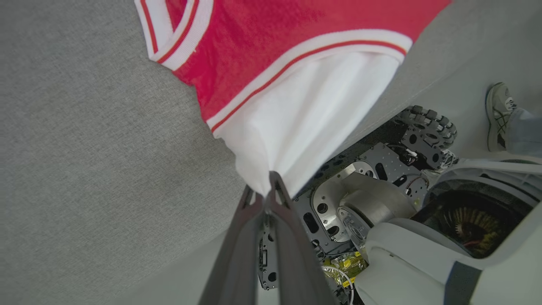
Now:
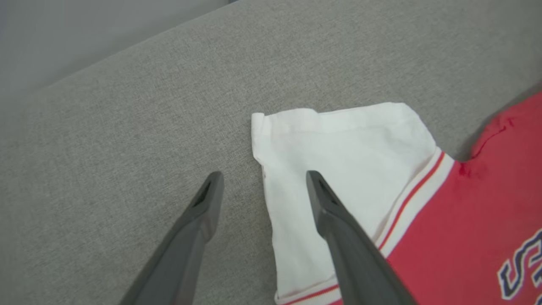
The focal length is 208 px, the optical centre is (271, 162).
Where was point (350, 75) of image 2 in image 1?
out of view
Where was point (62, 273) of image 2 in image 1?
out of view
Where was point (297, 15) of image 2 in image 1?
out of view
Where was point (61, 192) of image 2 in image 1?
out of view
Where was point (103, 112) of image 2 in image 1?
out of view
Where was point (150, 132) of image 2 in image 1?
out of view
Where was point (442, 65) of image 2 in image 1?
out of view
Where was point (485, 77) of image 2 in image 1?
out of view
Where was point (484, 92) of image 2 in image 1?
out of view
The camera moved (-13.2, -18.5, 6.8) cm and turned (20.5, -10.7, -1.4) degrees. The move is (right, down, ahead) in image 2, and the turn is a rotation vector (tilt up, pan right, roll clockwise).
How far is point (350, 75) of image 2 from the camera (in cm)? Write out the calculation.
Match in image 1: out of view, so can't triangulate
Depth by eye ≈ 17.3 cm
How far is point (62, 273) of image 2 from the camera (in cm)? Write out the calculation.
Match in image 1: out of view, so can't triangulate
Depth by eye ≈ 12.6 cm
